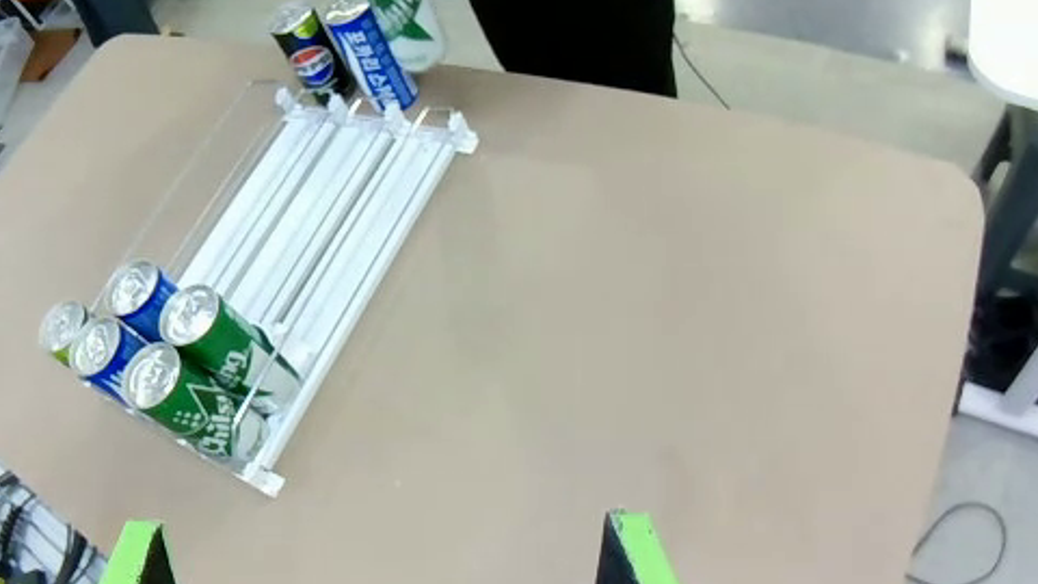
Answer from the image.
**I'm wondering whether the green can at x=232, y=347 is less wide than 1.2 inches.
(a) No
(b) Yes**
(a) No

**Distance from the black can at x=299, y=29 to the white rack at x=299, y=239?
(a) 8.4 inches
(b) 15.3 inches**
(a) 8.4 inches

